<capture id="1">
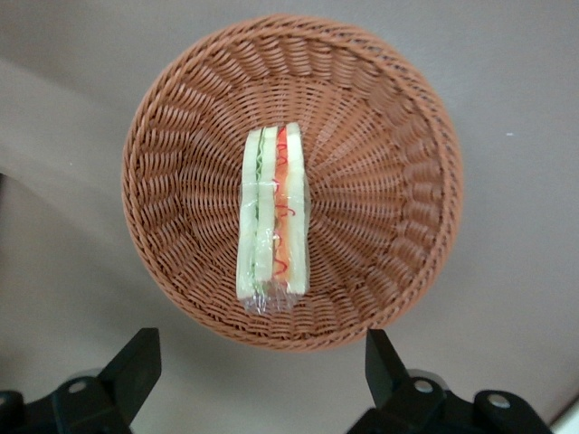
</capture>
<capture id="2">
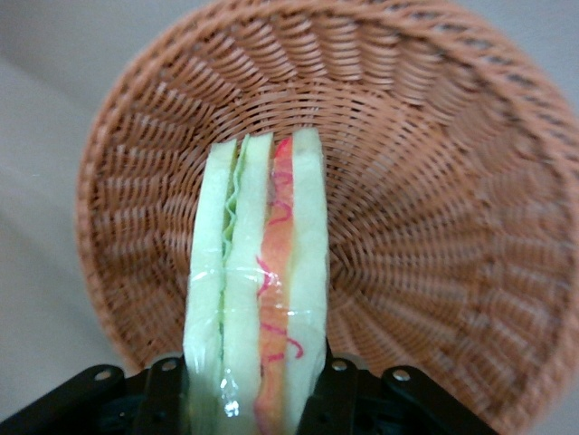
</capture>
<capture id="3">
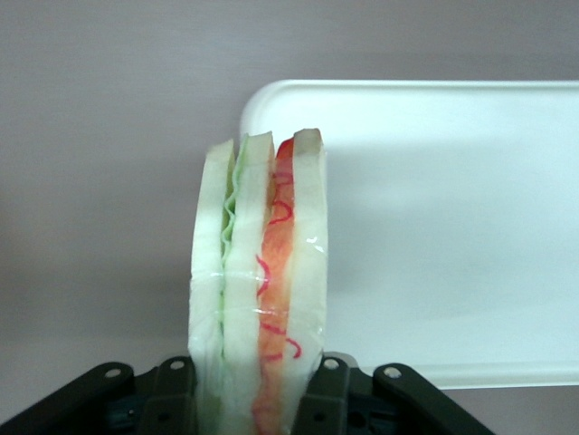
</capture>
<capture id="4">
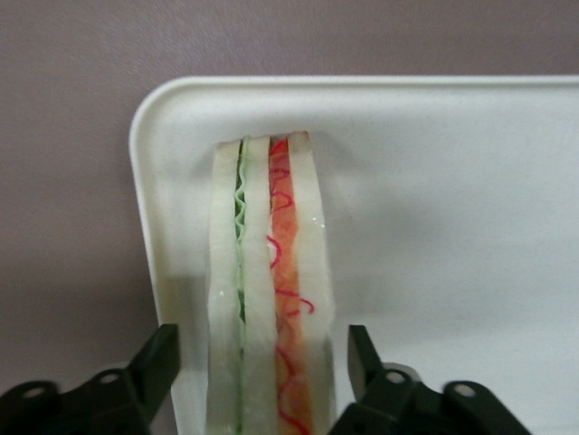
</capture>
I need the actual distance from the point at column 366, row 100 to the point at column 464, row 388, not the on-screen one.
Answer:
Roughly 136 mm.
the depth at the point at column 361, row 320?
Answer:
Roughly 223 mm.
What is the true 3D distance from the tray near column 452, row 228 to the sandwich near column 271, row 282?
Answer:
Roughly 124 mm.
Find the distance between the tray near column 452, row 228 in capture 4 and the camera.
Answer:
Roughly 207 mm.
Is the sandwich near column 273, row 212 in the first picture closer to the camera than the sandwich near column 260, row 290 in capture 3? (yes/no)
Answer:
No.
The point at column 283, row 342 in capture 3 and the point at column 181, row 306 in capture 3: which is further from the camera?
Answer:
The point at column 181, row 306 in capture 3.
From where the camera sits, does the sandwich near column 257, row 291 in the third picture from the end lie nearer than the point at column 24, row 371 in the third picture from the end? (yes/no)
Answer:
Yes.
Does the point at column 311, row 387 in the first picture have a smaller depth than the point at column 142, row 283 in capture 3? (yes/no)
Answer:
No.
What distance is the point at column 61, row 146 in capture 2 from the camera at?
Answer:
Roughly 268 mm.
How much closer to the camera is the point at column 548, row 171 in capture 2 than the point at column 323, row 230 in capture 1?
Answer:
188 mm.
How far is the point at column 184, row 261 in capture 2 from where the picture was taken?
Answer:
Roughly 257 mm.
